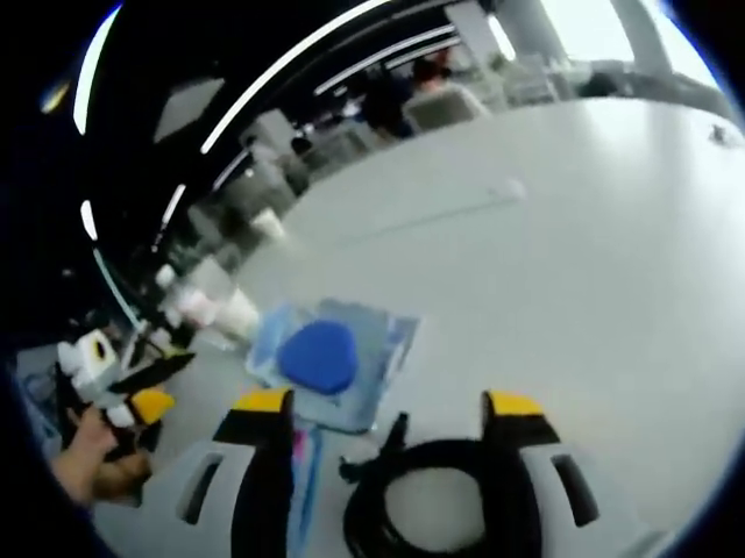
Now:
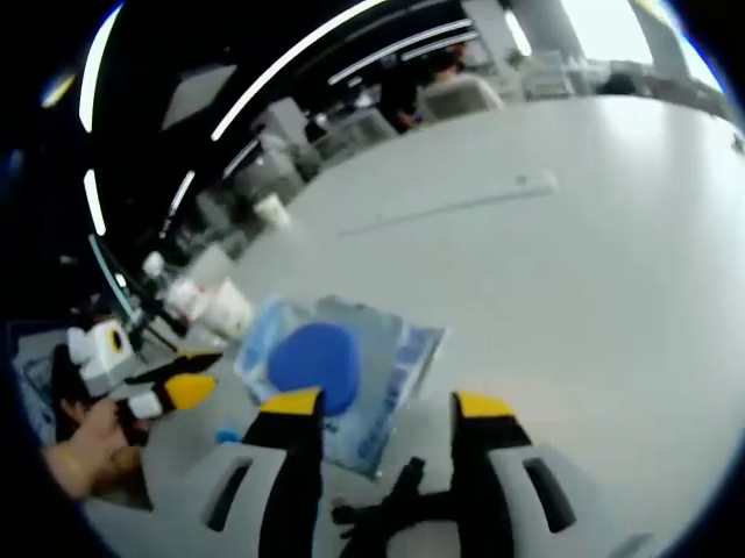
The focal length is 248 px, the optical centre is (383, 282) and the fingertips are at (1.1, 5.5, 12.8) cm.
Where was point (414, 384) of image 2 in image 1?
[398, 361]
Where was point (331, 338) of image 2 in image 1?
[332, 333]
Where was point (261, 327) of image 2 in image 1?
[269, 328]
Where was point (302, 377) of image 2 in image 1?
[307, 367]
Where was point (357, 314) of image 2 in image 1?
[355, 311]
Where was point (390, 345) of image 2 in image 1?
[381, 334]
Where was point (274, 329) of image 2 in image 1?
[281, 329]
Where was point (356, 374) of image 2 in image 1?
[354, 359]
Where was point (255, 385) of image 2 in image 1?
[268, 377]
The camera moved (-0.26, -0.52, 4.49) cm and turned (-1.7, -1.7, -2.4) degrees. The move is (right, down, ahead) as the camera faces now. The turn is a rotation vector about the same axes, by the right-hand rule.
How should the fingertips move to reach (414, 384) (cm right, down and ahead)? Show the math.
In image 1: (398, 361)
Lens distortion: too large to triangulate
Estimated depth ≈ 12.8 cm
Right of the camera ≈ 1.7 cm
Down from the camera ≈ 5.6 cm
Offset = (right, down, depth) - fingertips = (1.7, 5.6, 12.8) - (1.1, 5.5, 12.8) = (0.6, 0.1, 0.0) cm
Between the fingers? yes
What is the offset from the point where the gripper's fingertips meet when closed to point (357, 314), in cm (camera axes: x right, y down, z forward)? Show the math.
In image 1: (355, 311)
Lens distortion: too large to triangulate
Estimated depth ≈ 19.9 cm
Right of the camera = (x - centre x) * depth / focal length = (357 - 383) * 19.9 / 248 = -2.1 cm
Down from the camera = (y - centre y) * depth / focal length = (314 - 282) * 19.9 / 248 = 2.6 cm
Offset = (right, down, depth) - fingertips = (-2.1, 2.6, 19.9) - (1.1, 5.5, 12.8) = (-3.2, -2.9, 7.1) cm
Between the fingers? no
